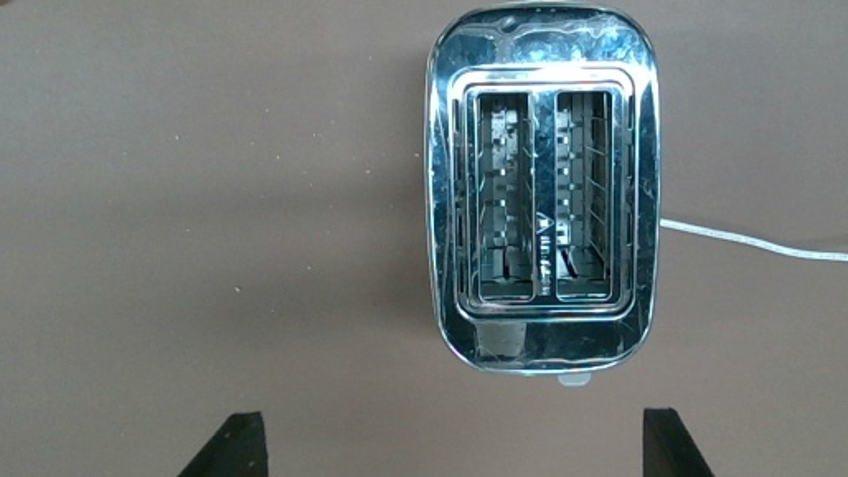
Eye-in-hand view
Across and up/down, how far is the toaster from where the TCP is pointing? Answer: 1.7 inches to the right / 0.7 inches up
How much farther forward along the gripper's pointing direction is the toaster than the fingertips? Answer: around 10.4 inches
